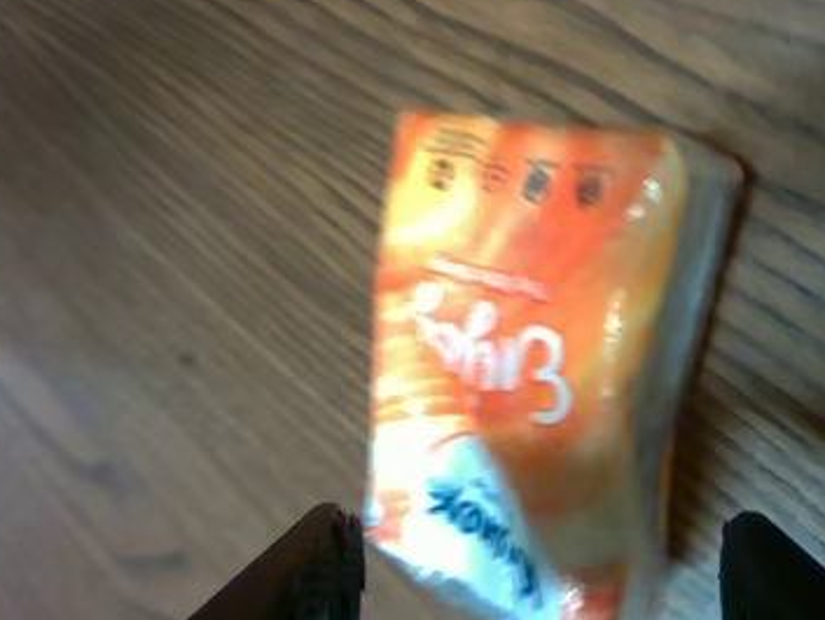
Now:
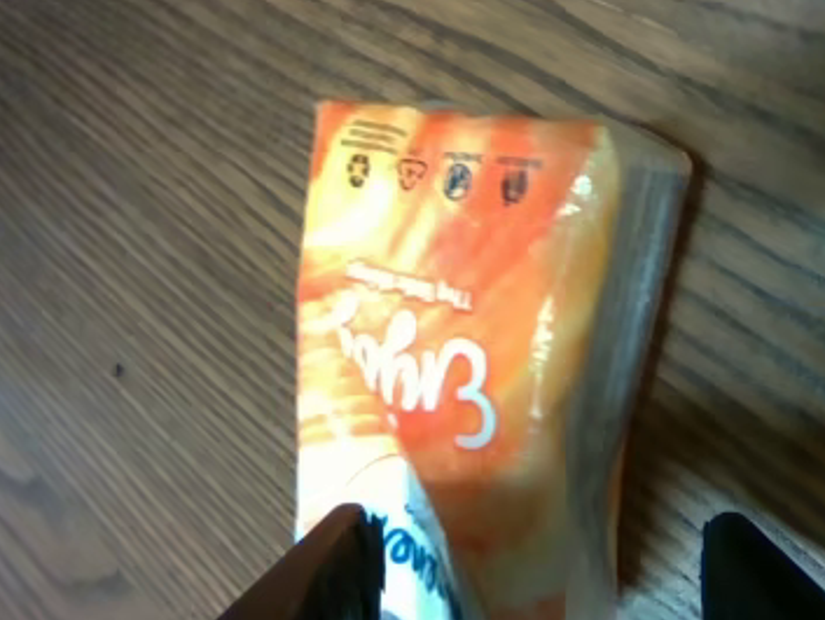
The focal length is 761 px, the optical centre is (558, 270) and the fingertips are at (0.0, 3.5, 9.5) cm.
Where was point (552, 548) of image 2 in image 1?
[619, 514]
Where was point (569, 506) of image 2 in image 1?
[632, 477]
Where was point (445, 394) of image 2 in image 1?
[522, 375]
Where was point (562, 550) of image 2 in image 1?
[627, 516]
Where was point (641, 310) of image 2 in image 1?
[695, 304]
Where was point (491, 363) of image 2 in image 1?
[567, 348]
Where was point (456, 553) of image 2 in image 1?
[531, 518]
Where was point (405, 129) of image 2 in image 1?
[485, 138]
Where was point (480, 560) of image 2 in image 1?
[553, 524]
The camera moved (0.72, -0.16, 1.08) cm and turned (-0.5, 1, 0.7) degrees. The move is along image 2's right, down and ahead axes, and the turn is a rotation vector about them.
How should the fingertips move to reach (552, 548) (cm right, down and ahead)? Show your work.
In image 1: (619, 514)
Lens distortion: small
Without the rotation = (619, 514) rotated by (0.5, -1, -0.7) degrees = (608, 506)
Disparity in x = 608 - 552 = 56 px
Pixels from centre = 608 - 558 = 50 px
Depth = (focal length * move right - pixels from centre * move ahead) / disparity = (761 * 0.72 - 50 * 1.08) / 56 = (547.92 - 54) / 56 = 493.92 / 56 = 8.8 cm
Right of the camera = (x - centre x) * depth / focal length = (552 - 558) * 8.8 / 761 = -0.1 cm
Down from the camera = (y - centre y) * depth / focal length = (548 - 270) * 8.8 / 761 = 3.2 cm
Offset = (right, down, depth) - fingertips = (-0.1, 3.2, 8.8) - (0.0, 3.5, 9.5) = (-0.1, -0.3, -0.7) cm
Would closing now pinch that exact spot? yes
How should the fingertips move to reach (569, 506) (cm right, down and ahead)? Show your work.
In image 1: (632, 477)
Lens distortion: small
Without the rotation = (632, 477) rotated by (0.5, -1, -0.7) degrees = (621, 469)
Disparity in x = 621 - 569 = 52 px
Pixels from centre = 621 - 558 = 63 px
Depth = (focal length * move right - pixels from centre * move ahead) / disparity = (761 * 0.72 - 63 * 1.08) / 52 = (547.92 - 68.04) / 52 = 479.88 / 52 = 9.2 cm
Right of the camera = (x - centre x) * depth / focal length = (569 - 558) * 9.2 / 761 = 0.1 cm
Down from the camera = (y - centre y) * depth / focal length = (506 - 270) * 9.2 / 761 = 2.9 cm
Offset = (right, down, depth) - fingertips = (0.1, 2.9, 9.2) - (0.0, 3.5, 9.5) = (0.1, -0.6, -0.3) cm
Would closing now pinch that exact spot? yes
